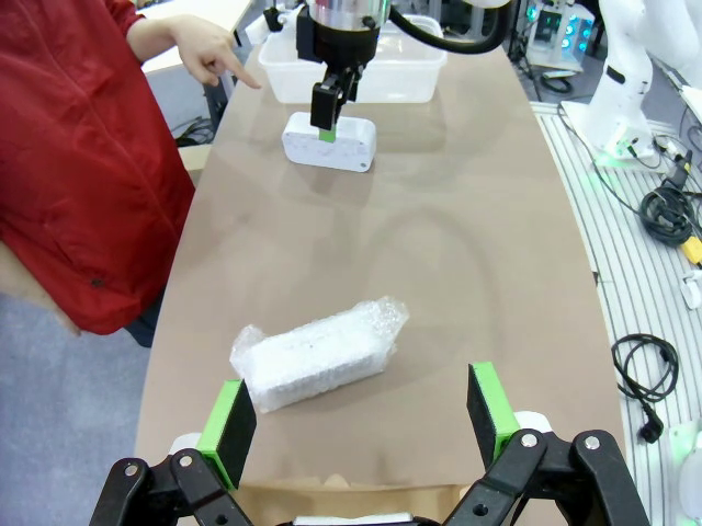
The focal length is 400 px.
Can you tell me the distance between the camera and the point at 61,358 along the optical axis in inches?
55.76

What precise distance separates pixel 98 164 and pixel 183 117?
1.936 m

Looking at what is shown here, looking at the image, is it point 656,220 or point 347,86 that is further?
point 656,220

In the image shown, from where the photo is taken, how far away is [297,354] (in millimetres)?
380

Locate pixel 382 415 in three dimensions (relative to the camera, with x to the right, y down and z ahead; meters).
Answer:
(0.030, 0.162, 0.422)

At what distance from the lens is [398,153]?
62.3 centimetres

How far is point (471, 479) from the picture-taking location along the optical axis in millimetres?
381

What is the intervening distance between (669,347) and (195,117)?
2397mm

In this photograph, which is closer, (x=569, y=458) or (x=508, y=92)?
(x=569, y=458)

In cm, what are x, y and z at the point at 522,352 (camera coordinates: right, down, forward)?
(20.4, 10.0, 45.0)

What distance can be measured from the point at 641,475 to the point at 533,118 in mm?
663

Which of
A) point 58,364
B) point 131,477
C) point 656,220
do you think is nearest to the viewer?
point 131,477

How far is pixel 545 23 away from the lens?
220.4 cm

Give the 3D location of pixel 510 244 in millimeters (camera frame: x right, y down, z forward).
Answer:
(218, -35, 528)

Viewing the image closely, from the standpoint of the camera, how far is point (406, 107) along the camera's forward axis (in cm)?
68.4

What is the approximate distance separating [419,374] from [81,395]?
5.119ft

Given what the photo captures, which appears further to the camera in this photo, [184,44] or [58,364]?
[58,364]

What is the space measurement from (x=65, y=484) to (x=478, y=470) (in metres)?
1.647

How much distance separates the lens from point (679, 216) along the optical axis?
0.669 m

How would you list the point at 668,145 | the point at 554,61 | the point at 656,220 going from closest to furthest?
the point at 656,220
the point at 668,145
the point at 554,61

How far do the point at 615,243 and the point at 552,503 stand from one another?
21.55 inches

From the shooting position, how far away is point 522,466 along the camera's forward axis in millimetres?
84

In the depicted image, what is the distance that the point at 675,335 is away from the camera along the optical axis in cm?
57.4
